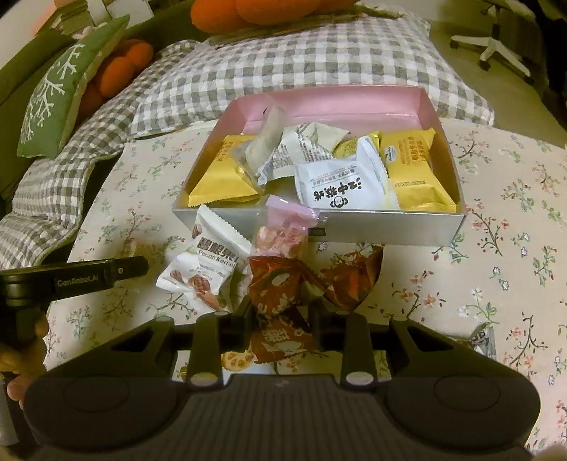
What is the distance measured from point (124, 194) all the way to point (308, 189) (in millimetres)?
288

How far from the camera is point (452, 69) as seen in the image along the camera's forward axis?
0.860 feet

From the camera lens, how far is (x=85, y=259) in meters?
0.297

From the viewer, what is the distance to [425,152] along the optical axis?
186 millimetres

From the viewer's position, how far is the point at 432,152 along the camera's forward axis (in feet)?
0.753

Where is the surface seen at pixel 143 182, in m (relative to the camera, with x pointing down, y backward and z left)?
(-0.087, -0.344, 0.203)

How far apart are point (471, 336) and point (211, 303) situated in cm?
20.2

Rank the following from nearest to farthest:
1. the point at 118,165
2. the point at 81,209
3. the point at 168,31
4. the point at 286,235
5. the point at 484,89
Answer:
the point at 286,235 < the point at 81,209 < the point at 118,165 < the point at 168,31 < the point at 484,89

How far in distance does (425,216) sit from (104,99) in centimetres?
69.9

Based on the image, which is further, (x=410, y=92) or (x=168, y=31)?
(x=168, y=31)

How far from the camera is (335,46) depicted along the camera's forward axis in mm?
292

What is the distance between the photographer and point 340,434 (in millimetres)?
39

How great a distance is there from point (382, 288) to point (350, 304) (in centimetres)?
4.2

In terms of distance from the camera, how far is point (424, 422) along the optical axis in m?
0.038

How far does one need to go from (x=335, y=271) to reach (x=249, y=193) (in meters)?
0.111

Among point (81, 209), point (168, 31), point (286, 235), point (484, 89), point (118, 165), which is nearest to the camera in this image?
point (286, 235)

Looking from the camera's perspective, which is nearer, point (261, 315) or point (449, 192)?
point (261, 315)

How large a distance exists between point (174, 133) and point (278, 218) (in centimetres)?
31.2

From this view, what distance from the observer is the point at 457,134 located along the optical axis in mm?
253

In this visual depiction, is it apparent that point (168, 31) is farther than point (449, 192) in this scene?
Yes

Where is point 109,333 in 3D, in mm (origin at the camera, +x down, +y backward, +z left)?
(101, -232, 189)

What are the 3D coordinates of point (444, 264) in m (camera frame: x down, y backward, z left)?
(0.018, -0.187, -0.134)

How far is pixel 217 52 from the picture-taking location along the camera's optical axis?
1.256 ft
